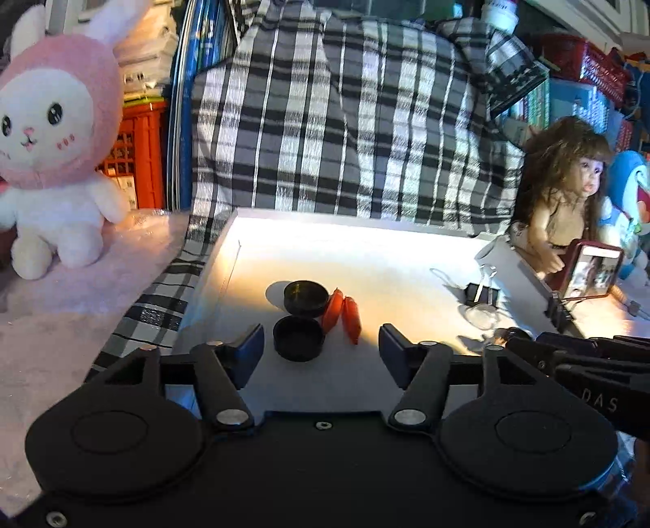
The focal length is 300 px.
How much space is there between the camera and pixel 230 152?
0.280 metres

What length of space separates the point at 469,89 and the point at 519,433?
0.382 meters

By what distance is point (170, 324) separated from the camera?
0.192m

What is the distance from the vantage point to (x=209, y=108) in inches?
10.41

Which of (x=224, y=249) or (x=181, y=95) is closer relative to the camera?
(x=224, y=249)

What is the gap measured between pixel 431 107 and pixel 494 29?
0.480 feet

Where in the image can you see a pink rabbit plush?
(53, 141)

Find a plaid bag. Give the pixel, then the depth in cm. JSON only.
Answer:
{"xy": [345, 113], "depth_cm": 29.2}

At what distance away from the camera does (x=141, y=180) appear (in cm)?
31.4

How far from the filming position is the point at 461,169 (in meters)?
0.339

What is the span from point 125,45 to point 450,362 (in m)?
0.384

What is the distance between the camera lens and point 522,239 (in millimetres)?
345

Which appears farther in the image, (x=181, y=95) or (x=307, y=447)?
(x=181, y=95)

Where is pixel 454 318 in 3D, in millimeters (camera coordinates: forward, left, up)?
(238, -113, -54)

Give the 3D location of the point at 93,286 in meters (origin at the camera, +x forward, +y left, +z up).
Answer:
(0.212, 0.203, -0.029)

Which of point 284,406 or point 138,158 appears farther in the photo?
point 138,158

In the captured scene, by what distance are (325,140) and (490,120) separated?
0.208 meters

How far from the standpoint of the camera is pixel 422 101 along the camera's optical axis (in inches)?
12.05

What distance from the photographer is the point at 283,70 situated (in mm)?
271

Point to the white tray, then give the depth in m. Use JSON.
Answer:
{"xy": [365, 260], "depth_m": 0.291}
